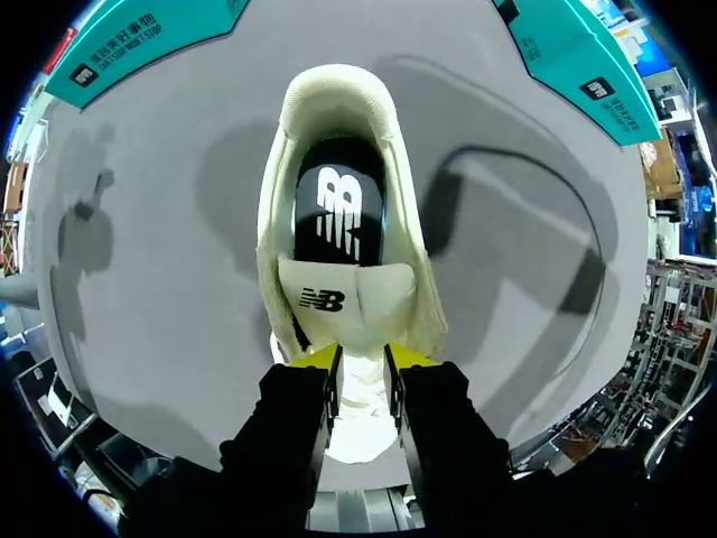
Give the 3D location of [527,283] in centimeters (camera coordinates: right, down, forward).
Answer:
(18.3, 2.8, 22.0)

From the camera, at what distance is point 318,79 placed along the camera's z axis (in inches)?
2.78

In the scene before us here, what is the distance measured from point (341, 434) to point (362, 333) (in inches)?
4.77

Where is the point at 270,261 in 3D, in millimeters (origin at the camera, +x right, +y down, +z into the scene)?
(-44, 2, 107)

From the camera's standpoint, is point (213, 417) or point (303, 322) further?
point (213, 417)

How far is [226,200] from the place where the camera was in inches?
6.96

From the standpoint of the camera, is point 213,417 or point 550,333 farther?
point 550,333

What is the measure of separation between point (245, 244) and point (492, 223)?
0.747 feet

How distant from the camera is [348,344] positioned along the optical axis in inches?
4.34

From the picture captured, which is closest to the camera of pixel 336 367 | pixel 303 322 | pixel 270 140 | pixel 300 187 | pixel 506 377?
pixel 336 367

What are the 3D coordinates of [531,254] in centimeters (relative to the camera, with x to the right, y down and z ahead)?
(18.8, -0.3, 21.8)

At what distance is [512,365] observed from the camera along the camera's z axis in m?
0.230

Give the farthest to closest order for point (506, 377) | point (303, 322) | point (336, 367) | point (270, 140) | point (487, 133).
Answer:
point (506, 377) > point (487, 133) > point (270, 140) > point (303, 322) > point (336, 367)

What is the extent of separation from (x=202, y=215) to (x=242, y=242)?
0.049 meters

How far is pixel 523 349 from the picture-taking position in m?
0.230

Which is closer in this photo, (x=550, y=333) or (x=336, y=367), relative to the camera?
(x=336, y=367)

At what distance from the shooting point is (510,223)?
21.0cm

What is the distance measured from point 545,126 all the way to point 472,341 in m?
0.290

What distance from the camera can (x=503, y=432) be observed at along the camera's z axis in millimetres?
246

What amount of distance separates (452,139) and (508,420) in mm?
384

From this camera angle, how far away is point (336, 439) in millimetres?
155

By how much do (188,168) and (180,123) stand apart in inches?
2.32

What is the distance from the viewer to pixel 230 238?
180 mm
